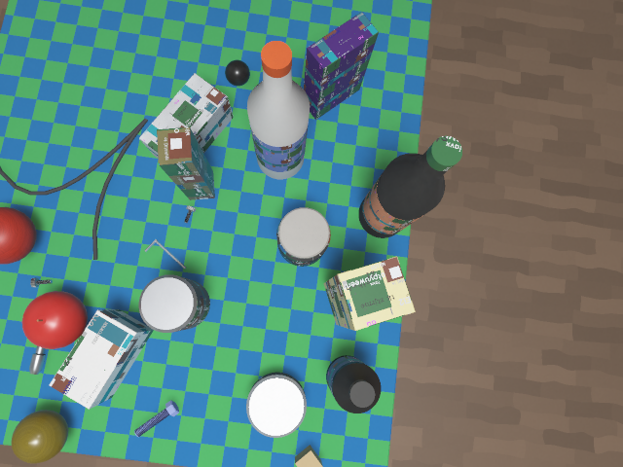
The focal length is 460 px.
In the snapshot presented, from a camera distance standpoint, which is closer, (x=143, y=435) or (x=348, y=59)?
(x=348, y=59)

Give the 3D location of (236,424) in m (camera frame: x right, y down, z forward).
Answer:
(-0.110, 0.279, 0.670)

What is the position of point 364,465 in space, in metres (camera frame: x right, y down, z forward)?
(0.077, 0.339, 0.671)

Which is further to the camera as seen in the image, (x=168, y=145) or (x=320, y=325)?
(x=320, y=325)

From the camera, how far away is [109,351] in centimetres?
60.0

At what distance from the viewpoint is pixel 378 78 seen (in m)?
0.771

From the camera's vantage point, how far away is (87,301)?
687 mm

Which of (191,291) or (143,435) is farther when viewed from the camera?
(143,435)

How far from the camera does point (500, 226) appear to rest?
1395 millimetres

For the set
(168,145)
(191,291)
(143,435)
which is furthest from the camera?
(143,435)

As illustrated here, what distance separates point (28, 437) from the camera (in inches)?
23.30

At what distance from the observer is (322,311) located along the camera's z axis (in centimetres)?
70.3

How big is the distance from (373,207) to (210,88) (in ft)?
0.974

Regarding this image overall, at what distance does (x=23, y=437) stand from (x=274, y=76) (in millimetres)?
553

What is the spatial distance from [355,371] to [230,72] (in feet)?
1.592

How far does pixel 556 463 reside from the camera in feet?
4.239

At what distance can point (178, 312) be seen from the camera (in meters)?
0.584

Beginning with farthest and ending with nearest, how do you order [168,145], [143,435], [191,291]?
[143,435] → [191,291] → [168,145]

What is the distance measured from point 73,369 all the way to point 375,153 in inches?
21.12

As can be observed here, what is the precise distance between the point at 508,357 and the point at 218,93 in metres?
1.121

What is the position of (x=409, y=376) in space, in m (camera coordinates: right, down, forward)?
(0.279, 0.407, 1.309)

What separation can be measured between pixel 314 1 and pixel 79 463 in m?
1.268

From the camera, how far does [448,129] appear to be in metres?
1.437
